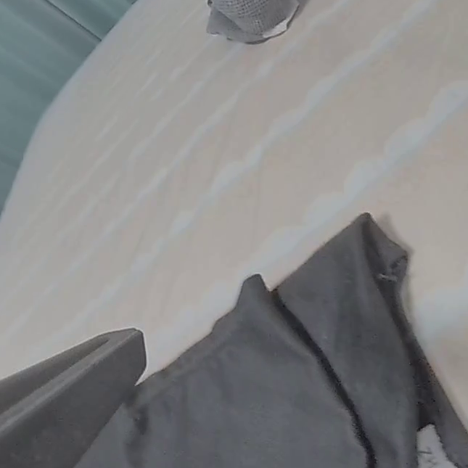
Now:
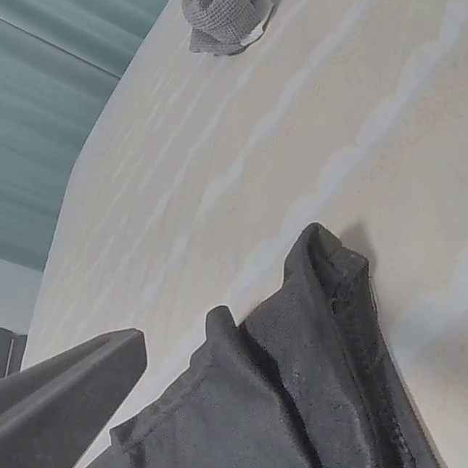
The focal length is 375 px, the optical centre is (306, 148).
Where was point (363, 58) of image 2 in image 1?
[396, 80]
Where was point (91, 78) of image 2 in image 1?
[68, 32]
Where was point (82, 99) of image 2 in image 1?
[56, 51]
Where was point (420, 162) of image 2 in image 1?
[444, 180]
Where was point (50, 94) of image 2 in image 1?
[26, 42]
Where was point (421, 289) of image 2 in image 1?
[438, 283]
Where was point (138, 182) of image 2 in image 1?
[130, 150]
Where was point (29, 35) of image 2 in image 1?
out of view
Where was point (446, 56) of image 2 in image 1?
out of view
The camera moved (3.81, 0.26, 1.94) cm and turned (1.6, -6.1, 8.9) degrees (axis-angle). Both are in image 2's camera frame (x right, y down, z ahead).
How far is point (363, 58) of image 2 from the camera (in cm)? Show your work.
In image 1: (396, 80)
Lens distortion: small
Corrected for the turn = (396, 80) rotated by (-1.6, 6.1, -8.9) degrees = (427, 72)
Disparity in x = 427 - 363 = 64 px
Pixels from centre = 427 - 306 = 121 px
Depth = (focal length * move right - pixels from centre * move ahead) / disparity = (375 * 3.81 - 121 * 1.94) / 64 = (1428.75 - 234.74) / 64 = 1194.01 / 64 = 18.7 cm
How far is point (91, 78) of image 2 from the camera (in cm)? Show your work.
In image 1: (68, 32)
Lens distortion: too large to triangulate
Depth by eye ~ 156.8 cm
